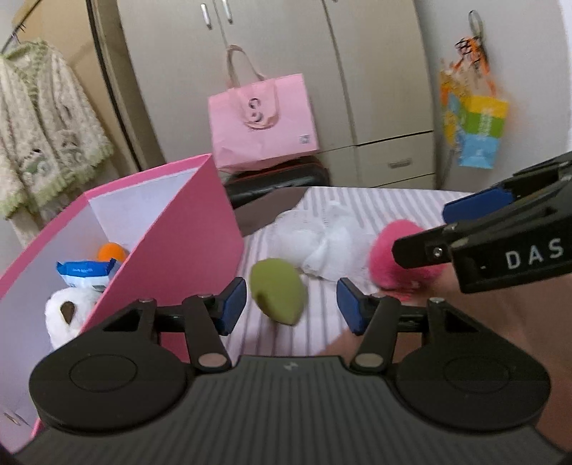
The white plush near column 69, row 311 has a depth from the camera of 15 centimetres.
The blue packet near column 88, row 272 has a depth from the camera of 18 centimetres.
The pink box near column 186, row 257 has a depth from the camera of 18 centimetres.
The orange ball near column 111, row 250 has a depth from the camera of 29 centimetres.
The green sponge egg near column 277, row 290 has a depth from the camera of 19 centimetres.
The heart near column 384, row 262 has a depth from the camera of 19 centimetres.
